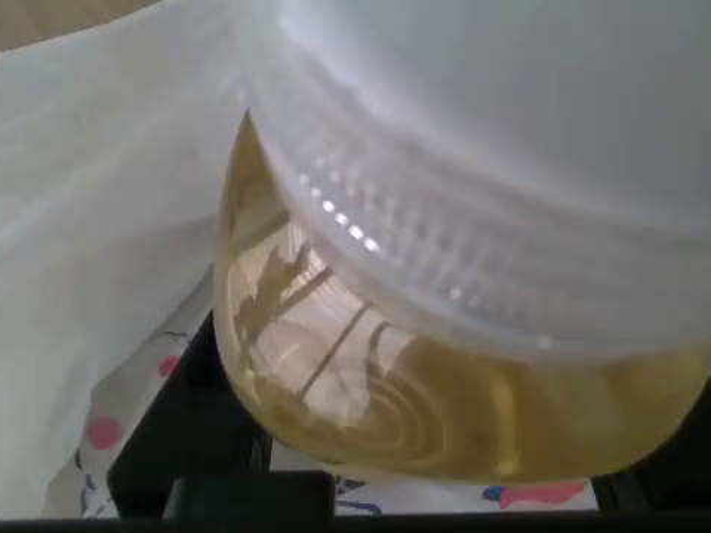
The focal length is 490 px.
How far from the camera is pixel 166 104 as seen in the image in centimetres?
21.1

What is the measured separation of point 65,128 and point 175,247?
62 mm

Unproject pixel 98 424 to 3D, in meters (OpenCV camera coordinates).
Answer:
(-0.096, 0.059, 0.182)

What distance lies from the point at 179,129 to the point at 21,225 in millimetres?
72

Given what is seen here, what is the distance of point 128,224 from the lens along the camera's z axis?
20.2 cm

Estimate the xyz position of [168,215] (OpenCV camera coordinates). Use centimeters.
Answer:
(-7.9, -2.2, 20.7)

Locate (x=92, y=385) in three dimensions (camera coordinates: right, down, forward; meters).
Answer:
(-0.100, 0.045, 0.186)

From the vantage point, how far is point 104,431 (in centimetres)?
18.1

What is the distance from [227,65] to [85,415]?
0.157m

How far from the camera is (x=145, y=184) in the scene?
0.675ft

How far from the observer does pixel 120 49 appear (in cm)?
20.6

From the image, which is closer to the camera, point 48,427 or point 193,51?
point 48,427

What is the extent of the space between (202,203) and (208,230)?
1.2 centimetres

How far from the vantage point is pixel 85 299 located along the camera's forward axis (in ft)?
0.633

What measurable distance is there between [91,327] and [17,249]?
0.039 meters

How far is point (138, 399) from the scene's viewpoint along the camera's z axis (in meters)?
0.186

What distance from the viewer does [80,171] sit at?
196 millimetres

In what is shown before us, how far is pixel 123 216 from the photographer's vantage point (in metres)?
0.202
